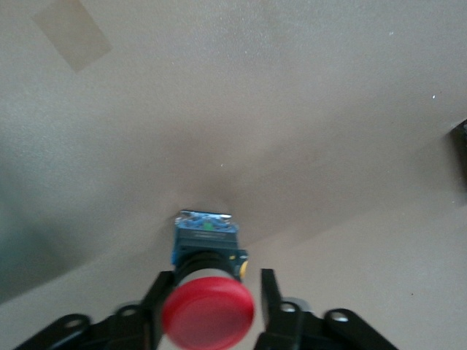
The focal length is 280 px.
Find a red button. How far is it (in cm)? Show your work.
Location: (208, 313)
Edges: (162, 313), (253, 313)
Size in pixels = 253 - 162 = 91 px
True size: about 3.9 cm
Depth = focal length * true size / size in pixels = 280 * 3.9 / 91 = 12.0 cm
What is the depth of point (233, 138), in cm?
16.8
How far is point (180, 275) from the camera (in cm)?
13.7
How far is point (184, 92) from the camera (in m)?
0.156
